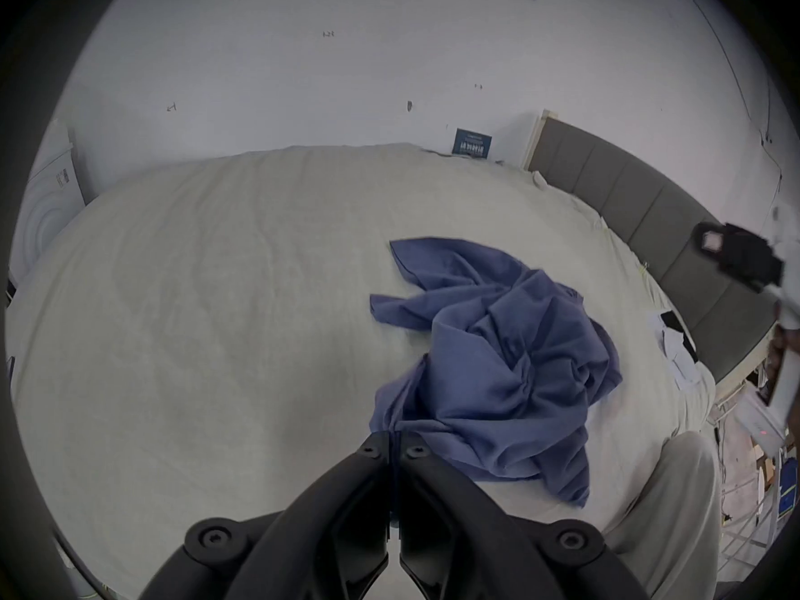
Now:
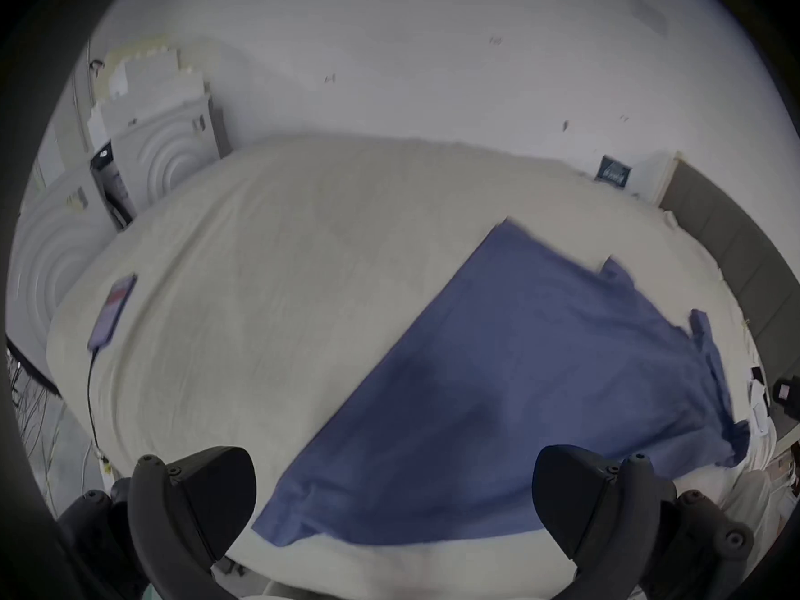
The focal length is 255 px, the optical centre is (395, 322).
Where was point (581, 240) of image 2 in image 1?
[380, 224]
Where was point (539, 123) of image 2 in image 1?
[381, 109]
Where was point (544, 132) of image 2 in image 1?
[387, 117]
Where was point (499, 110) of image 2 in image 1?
[336, 104]
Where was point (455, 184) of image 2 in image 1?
[248, 198]
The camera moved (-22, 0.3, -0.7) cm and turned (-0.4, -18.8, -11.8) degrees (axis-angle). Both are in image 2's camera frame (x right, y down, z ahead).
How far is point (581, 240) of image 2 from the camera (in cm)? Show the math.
Match in image 1: (380, 224)
Lens distortion: too large to triangulate
Estimated depth ≈ 39.6 cm
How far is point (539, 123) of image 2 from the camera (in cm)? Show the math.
Match in image 1: (381, 109)
Lens distortion: too large to triangulate
Estimated depth ≈ 71.6 cm
